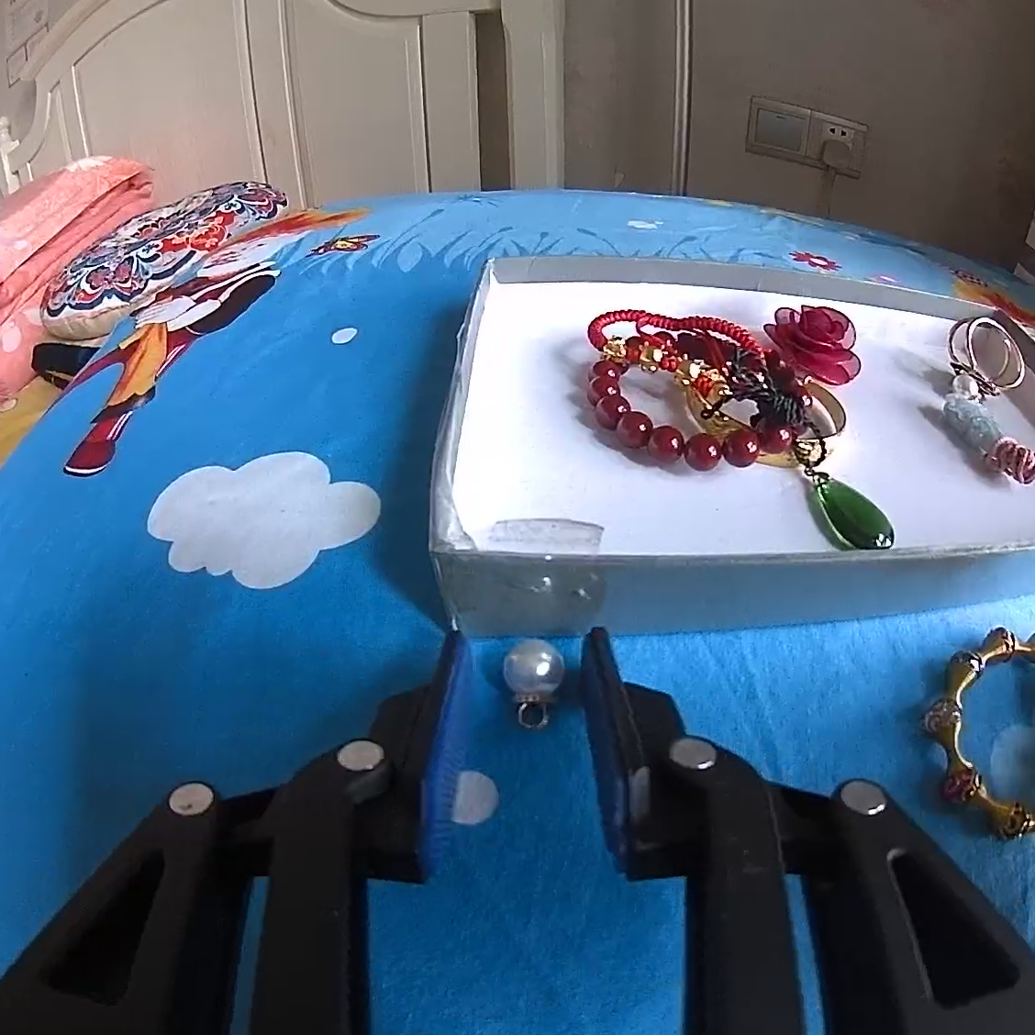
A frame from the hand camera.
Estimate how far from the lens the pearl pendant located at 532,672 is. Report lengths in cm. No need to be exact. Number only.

12

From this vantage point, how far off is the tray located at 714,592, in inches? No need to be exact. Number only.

5

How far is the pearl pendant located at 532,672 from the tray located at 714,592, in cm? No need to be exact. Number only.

4

